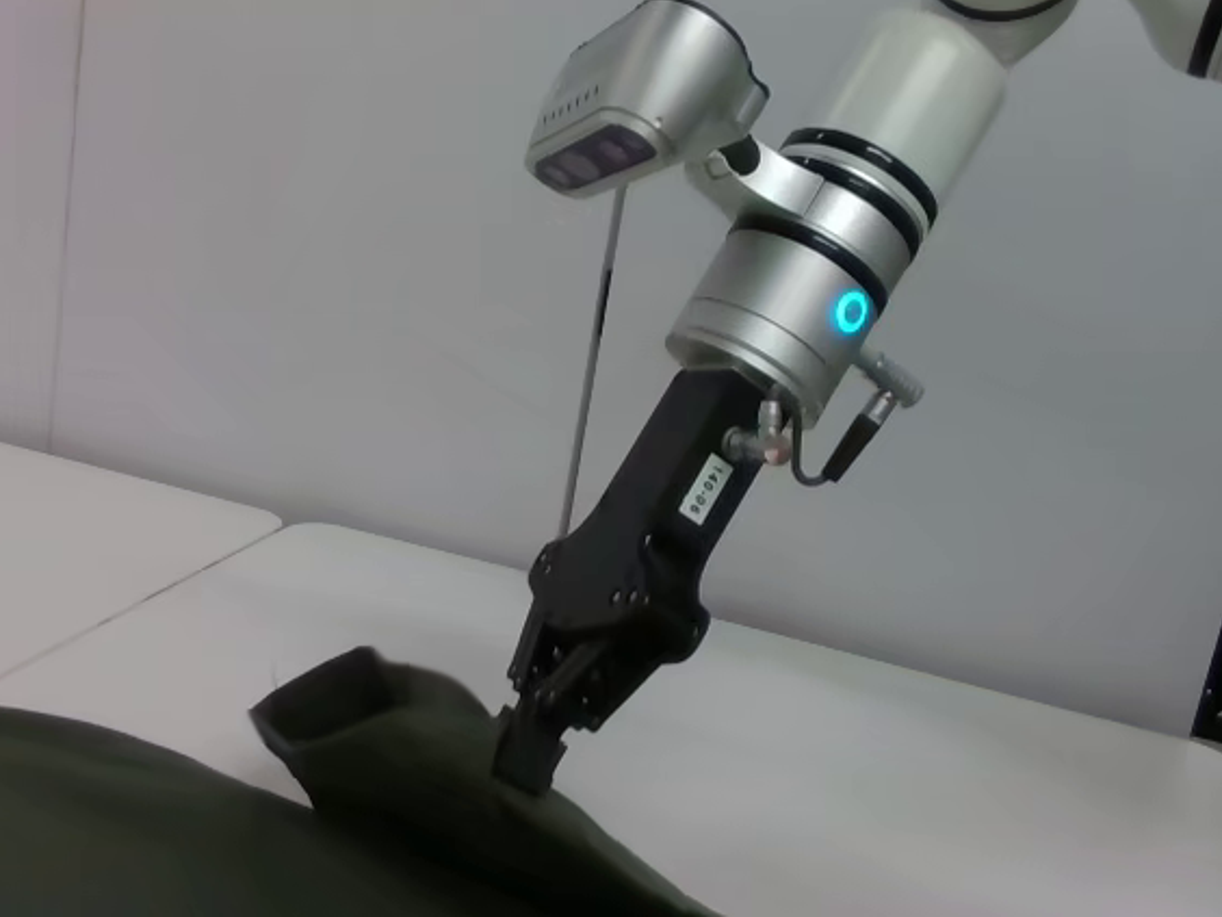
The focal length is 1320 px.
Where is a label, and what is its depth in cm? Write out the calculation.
Position in the image: (709, 484)
Edges: (689, 520), (723, 460)
Size in pixels = sqrt((723 - 689)^2 + (520 - 460)^2) = 69 px
Actual size: about 2.4 cm
Depth = focal length * actual size / size in pixels = 1320 * 2.4 / 69 = 45.9 cm
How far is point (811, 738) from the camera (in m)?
0.67
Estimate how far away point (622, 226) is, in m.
0.81
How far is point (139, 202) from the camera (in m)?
0.89
